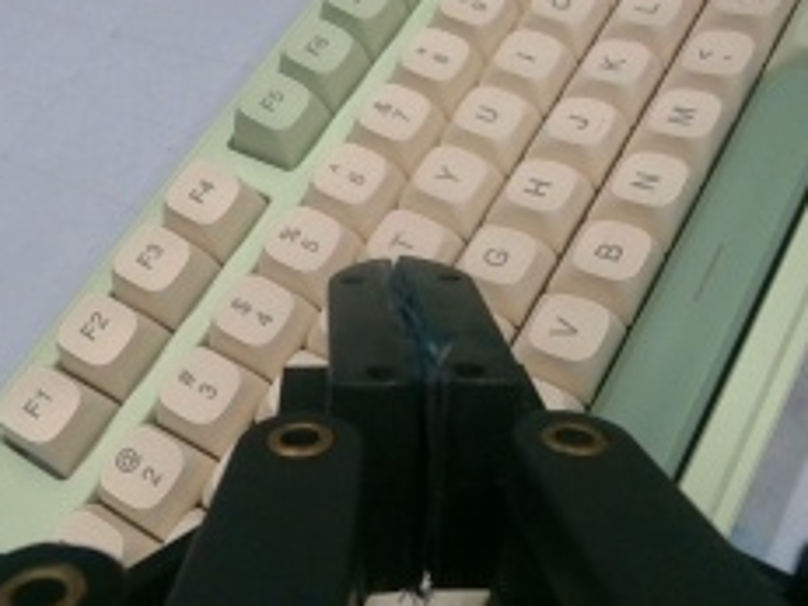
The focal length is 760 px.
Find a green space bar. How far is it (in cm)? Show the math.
Position in the image: (655, 401)
Edges: (682, 236), (766, 278)
Span in pixels = √((766 − 682)² + (278 − 236)²) = 94 px
Real span ≈ 1.7 cm
Depth = focal length × real span / span in pixels = 760 × 1.7 / 94 = 13.7 cm
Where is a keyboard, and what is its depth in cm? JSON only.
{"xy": [585, 124], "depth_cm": 16.1}
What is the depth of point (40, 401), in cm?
15.0
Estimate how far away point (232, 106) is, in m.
0.186
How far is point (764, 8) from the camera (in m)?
0.165
